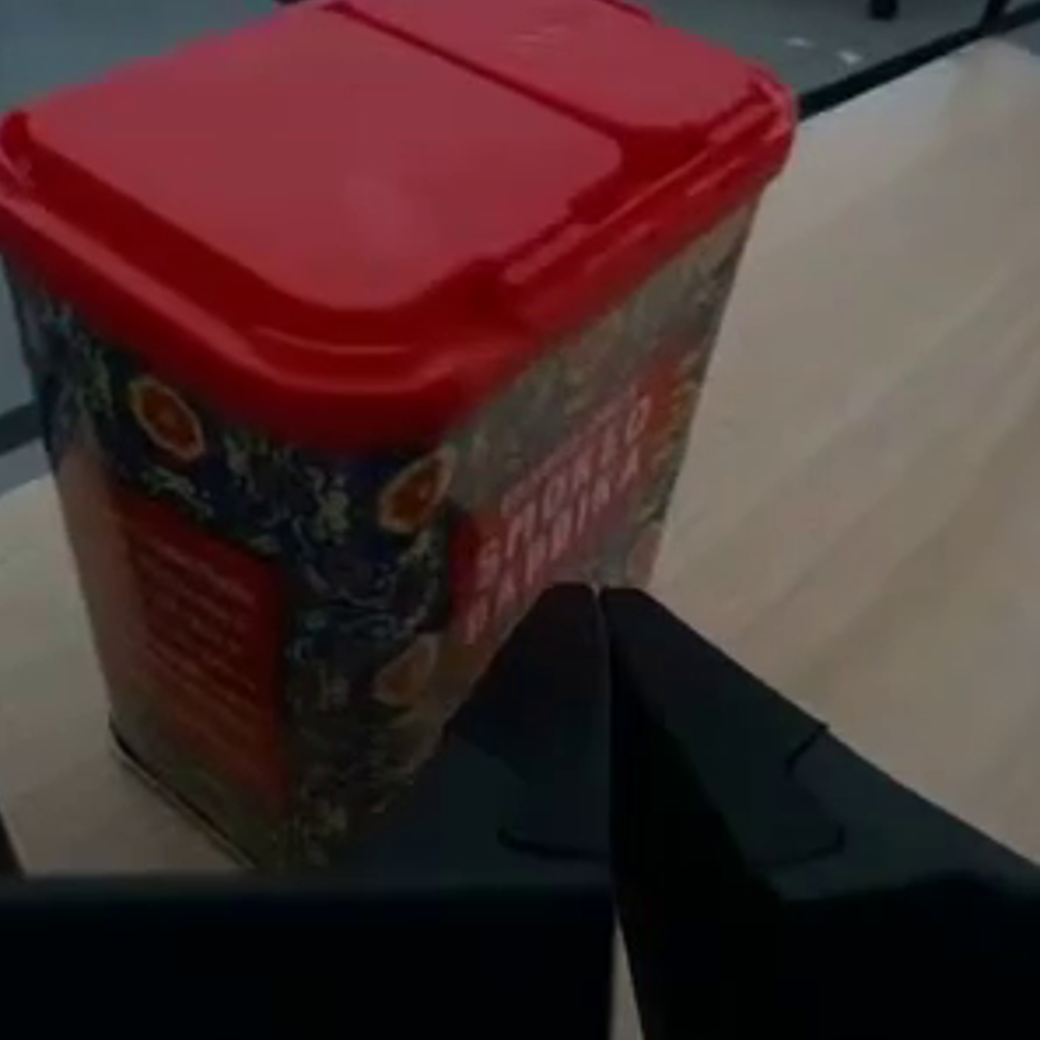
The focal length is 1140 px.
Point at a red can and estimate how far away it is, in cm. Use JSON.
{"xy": [369, 229], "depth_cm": 8.0}
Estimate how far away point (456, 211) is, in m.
0.08
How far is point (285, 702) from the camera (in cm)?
10.1
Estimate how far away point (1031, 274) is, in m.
0.23
